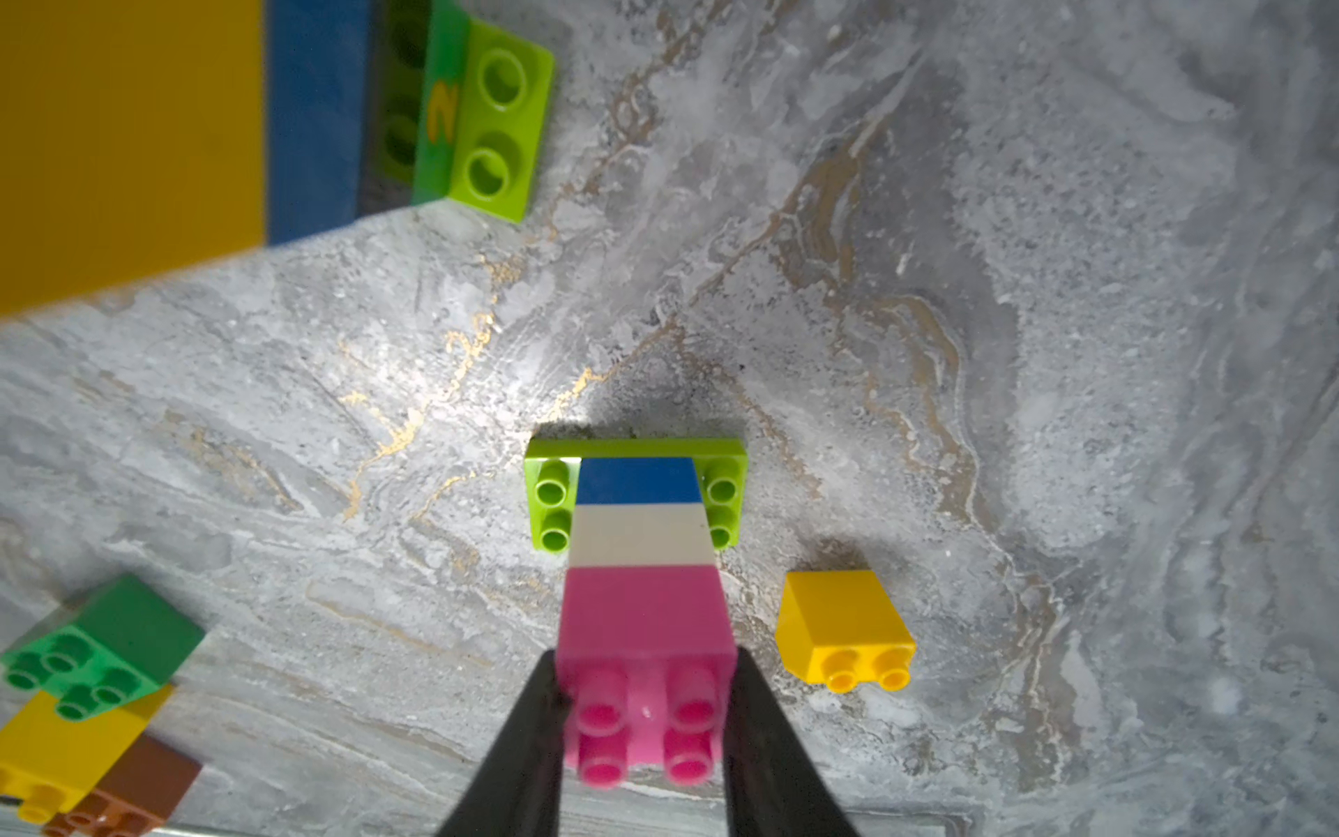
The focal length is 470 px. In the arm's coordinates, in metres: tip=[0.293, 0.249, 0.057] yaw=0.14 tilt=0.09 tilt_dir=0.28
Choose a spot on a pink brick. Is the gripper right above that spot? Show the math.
Pink brick: at (648, 652)
Going straight down, the gripper lands at: (652, 677)
Error right in the picture ~ -0.001 m
Error up in the picture ~ 0.019 m
Picture right, in the arm's axes = (cos(yaw), sin(yaw)) = (cos(0.14), sin(0.14)) = (0.990, 0.140)
Picture up, in the arm's axes = (-sin(yaw), cos(yaw)) = (-0.140, 0.990)
Move = error right * picture right + error up * picture up = -0.001 * (0.990, 0.140) + 0.019 * (-0.140, 0.990) = (-0.004, 0.019) m
Target = tip + move = (0.293, 0.249) + (-0.004, 0.019) = (0.289, 0.268) m
Distance to move = sqrt((-0.004)**2 + 0.019**2) = 0.019 m
Lined up (within 0.02 m)? 0.019 < 0.02, so yes
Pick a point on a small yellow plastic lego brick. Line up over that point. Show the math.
Small yellow plastic lego brick: at (844, 637)
Going straight down, the gripper lands at: (652, 677)
Error right in the picture ~ 0.061 m
Error up in the picture ~ -0.031 m, ignoring height (the point only appears above the landing spot because of the viewpoint)
Picture right, in the arm's axes = (cos(yaw), sin(yaw)) = (cos(0.14), sin(0.14)) = (0.990, 0.140)
Picture up, in the arm's axes = (-sin(yaw), cos(yaw)) = (-0.140, 0.990)
Move = error right * picture right + error up * picture up = 0.061 * (0.990, 0.140) + (-0.031) * (-0.140, 0.990) = (0.065, -0.022) m
Target = tip + move = (0.293, 0.249) + (0.065, -0.022) = (0.358, 0.227) m
Distance to move = sqrt(0.065**2 + (-0.022)**2) = 0.069 m
Lined up to begin with (within 0.02 m)? 0.069 >= 0.02, so no
